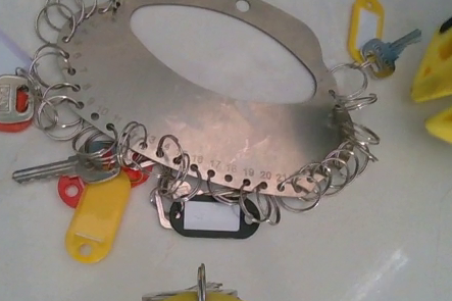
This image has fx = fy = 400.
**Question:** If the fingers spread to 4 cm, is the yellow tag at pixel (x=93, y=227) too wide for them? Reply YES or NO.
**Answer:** NO

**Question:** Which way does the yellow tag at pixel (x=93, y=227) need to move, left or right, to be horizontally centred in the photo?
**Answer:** Right

